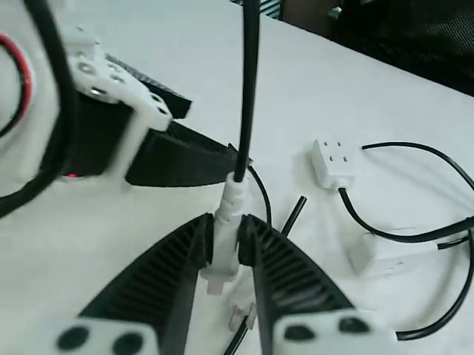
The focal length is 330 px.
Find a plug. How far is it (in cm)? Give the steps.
Location: (331, 158)
Edges: (313, 165), (353, 162)
Size in the image = √((353 - 313)² + (165 - 162)²) = 40 px
Physical size ≈ 3.2 cm
Depth = focal length · physical size / size in the image = 330 · 3.2 / 40 = 26.4 cm
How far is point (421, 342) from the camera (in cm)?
20.8
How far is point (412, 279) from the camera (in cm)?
23.6
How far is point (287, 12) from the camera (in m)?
1.173
